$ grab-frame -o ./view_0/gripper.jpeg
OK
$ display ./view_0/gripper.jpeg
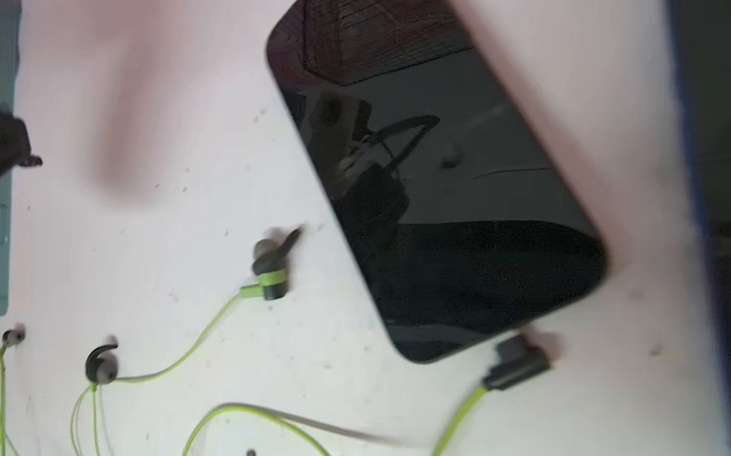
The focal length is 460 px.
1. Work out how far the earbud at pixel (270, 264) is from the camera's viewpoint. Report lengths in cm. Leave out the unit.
19.9
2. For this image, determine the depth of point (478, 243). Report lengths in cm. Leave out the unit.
16.2
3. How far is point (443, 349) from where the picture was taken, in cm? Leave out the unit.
16.6
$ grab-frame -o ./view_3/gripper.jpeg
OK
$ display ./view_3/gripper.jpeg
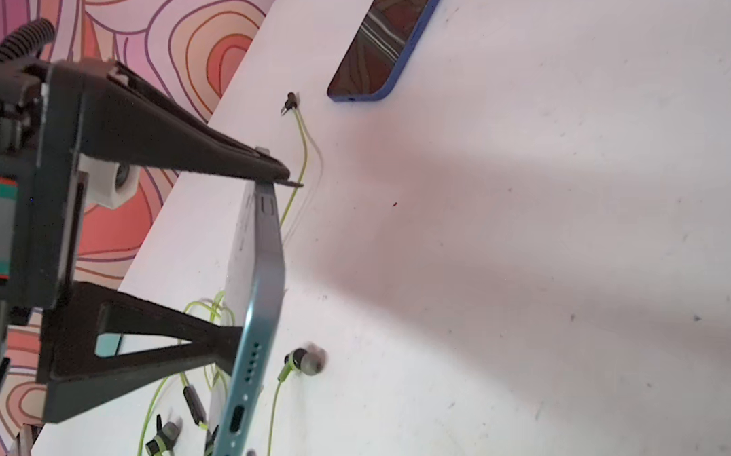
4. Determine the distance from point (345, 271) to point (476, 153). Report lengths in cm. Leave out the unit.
9.9
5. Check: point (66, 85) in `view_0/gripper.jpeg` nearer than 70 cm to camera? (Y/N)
Y
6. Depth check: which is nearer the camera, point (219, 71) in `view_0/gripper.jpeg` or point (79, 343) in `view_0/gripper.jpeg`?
point (219, 71) in `view_0/gripper.jpeg`
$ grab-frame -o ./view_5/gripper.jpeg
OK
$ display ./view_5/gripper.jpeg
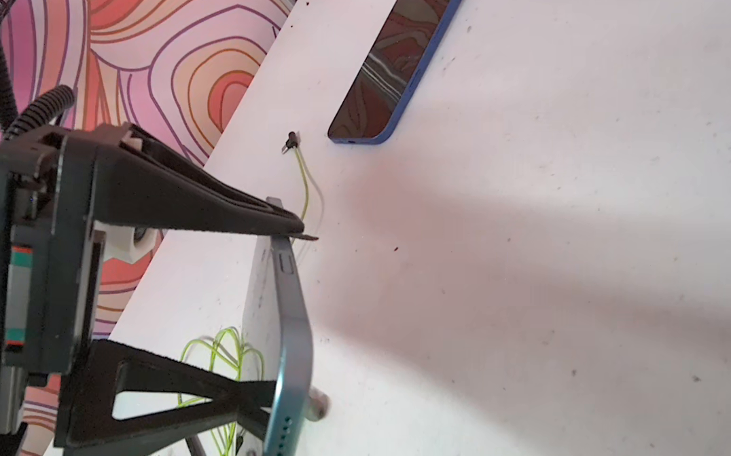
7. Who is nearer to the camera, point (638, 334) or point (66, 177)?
point (66, 177)
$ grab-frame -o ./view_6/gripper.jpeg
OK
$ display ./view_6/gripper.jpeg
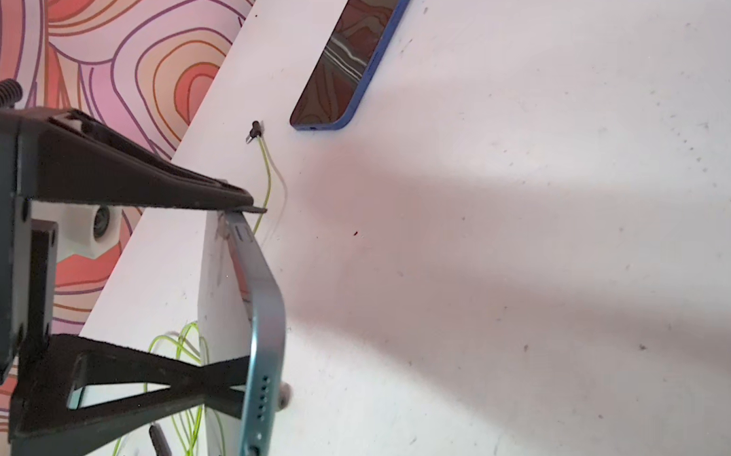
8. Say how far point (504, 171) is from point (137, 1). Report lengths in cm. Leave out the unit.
55.4
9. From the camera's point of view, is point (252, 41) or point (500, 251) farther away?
point (252, 41)
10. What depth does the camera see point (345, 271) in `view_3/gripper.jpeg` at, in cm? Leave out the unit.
29.0
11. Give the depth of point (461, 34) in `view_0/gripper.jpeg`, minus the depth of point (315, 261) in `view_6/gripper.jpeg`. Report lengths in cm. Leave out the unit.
-12.8
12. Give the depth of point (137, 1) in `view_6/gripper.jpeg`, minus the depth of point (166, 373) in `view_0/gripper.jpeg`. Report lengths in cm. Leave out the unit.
32.4
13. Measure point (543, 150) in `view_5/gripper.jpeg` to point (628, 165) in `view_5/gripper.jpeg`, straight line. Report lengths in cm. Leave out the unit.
4.1
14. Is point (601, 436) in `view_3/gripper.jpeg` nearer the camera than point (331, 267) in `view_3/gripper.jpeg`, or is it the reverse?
point (601, 436) in `view_3/gripper.jpeg`
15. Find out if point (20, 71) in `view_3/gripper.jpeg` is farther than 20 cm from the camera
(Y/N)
N
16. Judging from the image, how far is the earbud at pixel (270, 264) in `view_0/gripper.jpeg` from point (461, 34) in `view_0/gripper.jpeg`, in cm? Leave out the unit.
11.2
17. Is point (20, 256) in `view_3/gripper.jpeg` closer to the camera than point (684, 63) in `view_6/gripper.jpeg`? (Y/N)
Y
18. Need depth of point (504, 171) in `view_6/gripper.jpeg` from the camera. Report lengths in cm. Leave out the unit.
24.5
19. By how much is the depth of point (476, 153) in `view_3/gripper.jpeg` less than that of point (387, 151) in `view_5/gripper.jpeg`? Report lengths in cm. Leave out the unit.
8.0
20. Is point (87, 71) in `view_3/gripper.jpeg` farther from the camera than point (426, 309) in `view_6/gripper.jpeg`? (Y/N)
N
